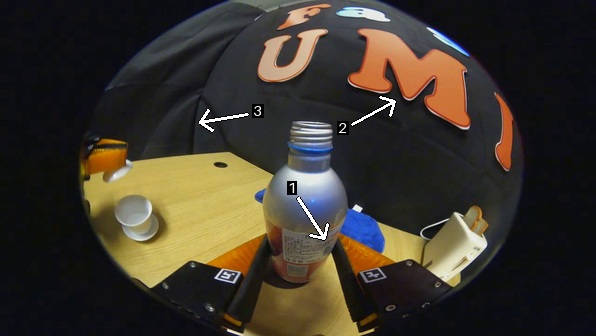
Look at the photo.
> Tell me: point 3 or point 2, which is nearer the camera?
Point 2
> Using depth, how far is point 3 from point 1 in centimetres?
Roughly 81.1 centimeters
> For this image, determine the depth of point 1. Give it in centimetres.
Roughly 9.1 centimeters
